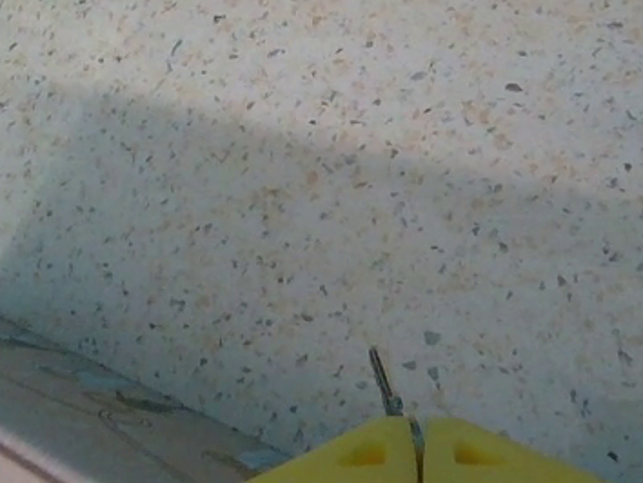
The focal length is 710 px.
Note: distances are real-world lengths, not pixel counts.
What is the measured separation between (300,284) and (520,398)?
2.75 inches

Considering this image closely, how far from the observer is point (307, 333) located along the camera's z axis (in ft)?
0.661

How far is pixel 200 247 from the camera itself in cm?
22.7

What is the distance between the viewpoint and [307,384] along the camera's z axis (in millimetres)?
198

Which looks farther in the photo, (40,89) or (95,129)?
(40,89)

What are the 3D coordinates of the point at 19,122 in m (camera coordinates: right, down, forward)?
(-0.114, -0.046, 0.284)

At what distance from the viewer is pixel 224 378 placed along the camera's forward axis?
8.35 inches

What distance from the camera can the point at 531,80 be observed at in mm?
183

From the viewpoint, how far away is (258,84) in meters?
0.229

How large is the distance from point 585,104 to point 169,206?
0.438ft

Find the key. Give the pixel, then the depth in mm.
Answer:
(387, 380), 186 mm

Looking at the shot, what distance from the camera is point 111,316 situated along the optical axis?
23.8 centimetres

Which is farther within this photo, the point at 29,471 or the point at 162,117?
the point at 162,117

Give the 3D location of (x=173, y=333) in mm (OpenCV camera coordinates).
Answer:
(-44, 27, 225)

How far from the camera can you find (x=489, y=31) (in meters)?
0.192

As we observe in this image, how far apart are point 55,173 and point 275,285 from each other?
0.349 feet

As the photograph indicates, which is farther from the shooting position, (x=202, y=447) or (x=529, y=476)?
(x=202, y=447)

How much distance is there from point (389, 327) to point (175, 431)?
0.058 metres
